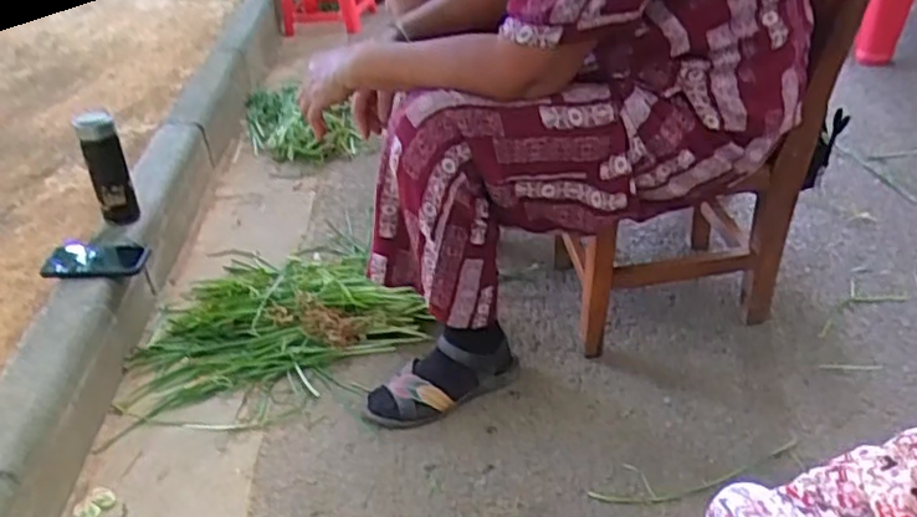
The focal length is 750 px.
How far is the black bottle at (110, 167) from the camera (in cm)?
130.8
